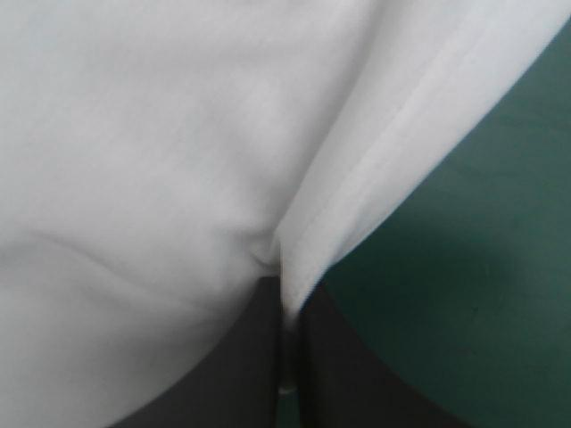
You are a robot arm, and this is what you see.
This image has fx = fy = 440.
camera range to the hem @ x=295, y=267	0.110 metres.
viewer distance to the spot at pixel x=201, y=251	0.118 metres.
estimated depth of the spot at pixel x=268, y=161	0.115 metres.
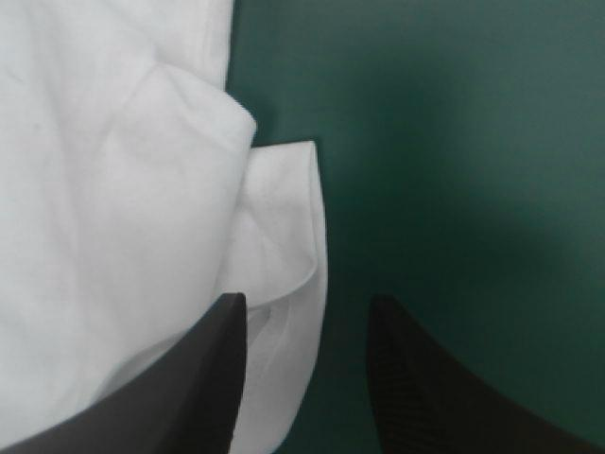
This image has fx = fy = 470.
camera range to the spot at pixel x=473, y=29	0.128 metres.
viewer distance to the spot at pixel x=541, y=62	0.126 metres.
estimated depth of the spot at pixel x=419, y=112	0.135 metres.
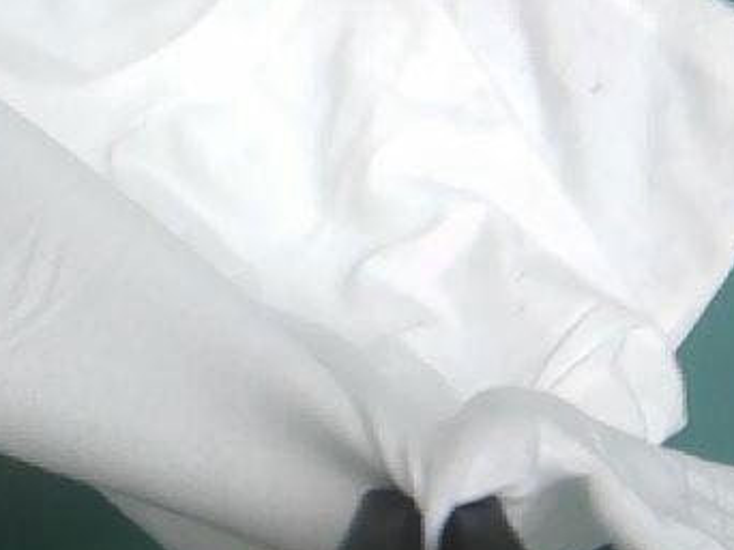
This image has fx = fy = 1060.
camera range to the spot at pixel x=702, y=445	0.326 metres.
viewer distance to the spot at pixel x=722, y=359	0.330 metres.
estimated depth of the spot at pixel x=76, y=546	0.339 metres.
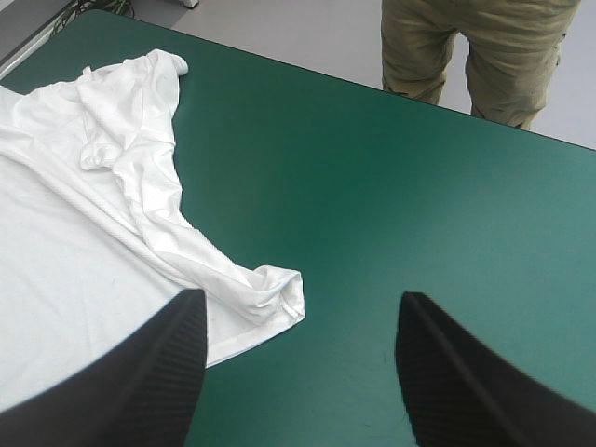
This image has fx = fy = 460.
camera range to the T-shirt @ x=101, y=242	0.599 metres.
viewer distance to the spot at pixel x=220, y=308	0.533 metres.
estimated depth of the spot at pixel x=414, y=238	0.556 metres.
